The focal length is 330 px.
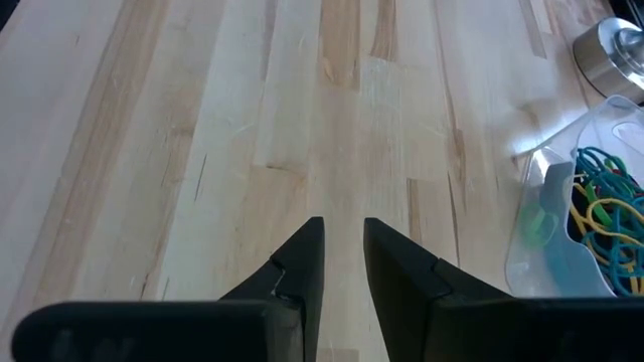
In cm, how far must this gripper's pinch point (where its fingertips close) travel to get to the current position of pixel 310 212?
13.9

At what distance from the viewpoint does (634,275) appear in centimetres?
25.3

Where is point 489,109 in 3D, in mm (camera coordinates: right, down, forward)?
(183, -76, 352)

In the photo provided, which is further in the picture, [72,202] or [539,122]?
[539,122]

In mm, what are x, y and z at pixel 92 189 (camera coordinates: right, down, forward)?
(-146, 7, 209)

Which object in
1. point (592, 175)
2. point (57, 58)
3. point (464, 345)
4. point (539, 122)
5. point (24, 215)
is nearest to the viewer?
point (464, 345)

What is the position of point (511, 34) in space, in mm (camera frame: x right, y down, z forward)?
(248, -187, 420)

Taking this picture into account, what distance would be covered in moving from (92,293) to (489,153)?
345 mm

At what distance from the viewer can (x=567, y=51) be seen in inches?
17.52

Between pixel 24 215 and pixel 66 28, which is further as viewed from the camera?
pixel 66 28

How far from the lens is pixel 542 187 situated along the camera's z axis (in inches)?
12.30

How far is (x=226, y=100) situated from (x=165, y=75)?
50 mm

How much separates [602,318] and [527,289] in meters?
0.294

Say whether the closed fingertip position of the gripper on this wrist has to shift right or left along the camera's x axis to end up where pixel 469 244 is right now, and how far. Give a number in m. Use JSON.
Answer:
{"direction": "right", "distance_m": 0.117}

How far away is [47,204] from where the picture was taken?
0.652 feet

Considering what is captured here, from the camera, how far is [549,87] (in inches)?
15.76

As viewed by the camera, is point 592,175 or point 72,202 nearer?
point 72,202

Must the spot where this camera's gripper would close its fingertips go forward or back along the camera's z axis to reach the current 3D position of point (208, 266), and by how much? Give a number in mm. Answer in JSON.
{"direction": "forward", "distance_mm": 103}

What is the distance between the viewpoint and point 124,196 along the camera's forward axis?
0.213 m

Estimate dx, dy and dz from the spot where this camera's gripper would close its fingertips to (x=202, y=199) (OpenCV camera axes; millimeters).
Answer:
(-92, -4, 118)

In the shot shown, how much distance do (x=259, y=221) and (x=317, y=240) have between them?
154 mm

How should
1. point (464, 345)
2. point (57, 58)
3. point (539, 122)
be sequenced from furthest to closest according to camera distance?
point (539, 122) → point (57, 58) → point (464, 345)

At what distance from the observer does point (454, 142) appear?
31.8cm

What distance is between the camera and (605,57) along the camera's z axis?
0.415 m

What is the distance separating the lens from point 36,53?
231 mm

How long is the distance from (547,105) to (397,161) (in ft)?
0.774

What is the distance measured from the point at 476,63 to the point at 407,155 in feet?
0.559
